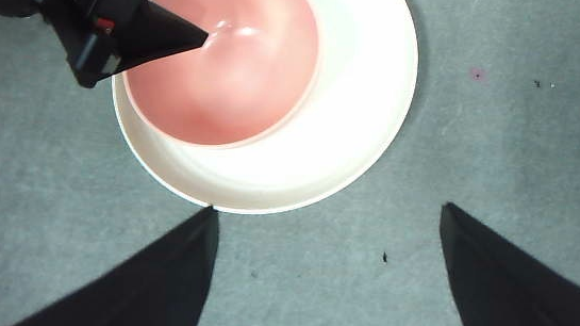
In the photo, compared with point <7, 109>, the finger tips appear lower.
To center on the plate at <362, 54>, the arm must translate right.
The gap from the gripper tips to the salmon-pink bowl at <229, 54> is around 24.1 cm.
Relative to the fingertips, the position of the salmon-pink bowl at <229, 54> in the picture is higher.
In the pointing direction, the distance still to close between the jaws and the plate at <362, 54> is 21.4 cm.
